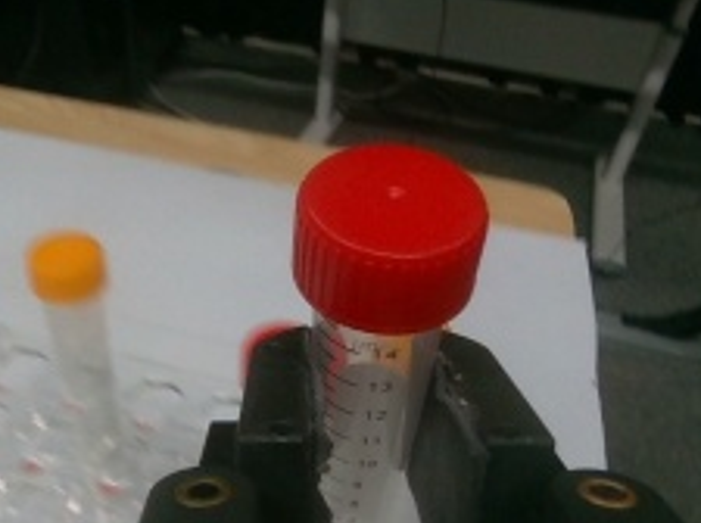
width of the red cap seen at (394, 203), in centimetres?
1.8 cm
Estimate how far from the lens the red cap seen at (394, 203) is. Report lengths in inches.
2.6 in
